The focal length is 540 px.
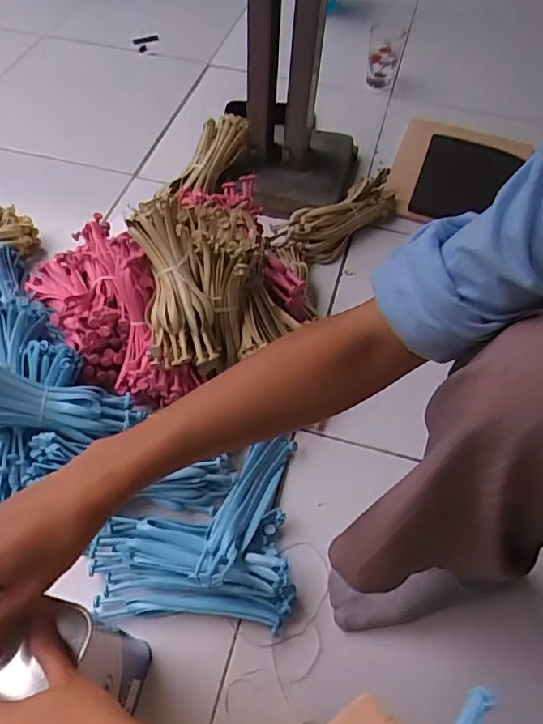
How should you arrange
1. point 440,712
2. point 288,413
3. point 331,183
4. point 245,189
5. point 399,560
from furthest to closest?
point 331,183
point 245,189
point 440,712
point 399,560
point 288,413

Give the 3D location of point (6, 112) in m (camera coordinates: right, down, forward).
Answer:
(-0.562, -0.530, 1.141)

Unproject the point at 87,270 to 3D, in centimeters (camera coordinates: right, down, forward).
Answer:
(-24.4, -12.2, 71.7)

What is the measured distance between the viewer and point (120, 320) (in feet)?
2.15

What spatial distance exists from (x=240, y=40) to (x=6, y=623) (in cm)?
117.0

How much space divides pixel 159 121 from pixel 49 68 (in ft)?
1.12

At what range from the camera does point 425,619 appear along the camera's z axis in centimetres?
56.4

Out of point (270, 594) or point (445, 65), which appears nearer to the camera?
point (270, 594)

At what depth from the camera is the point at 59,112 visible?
1210 mm

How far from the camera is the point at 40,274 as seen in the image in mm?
743

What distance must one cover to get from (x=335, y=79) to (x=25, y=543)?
114.7cm

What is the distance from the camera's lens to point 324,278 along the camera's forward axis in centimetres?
81.5

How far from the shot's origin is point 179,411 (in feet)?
1.15

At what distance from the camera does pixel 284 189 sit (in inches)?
33.78

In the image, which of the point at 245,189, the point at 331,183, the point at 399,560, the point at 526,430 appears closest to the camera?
the point at 526,430

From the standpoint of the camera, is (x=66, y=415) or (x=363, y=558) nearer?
(x=363, y=558)

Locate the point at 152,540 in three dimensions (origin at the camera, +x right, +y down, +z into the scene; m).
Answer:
(-0.127, 0.192, 0.578)

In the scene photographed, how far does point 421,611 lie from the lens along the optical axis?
22.21 inches

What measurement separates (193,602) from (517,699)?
13.04 inches

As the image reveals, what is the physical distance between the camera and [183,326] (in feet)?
1.94

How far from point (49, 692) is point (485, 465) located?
0.28 meters

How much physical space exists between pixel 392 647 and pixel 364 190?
63.1 centimetres
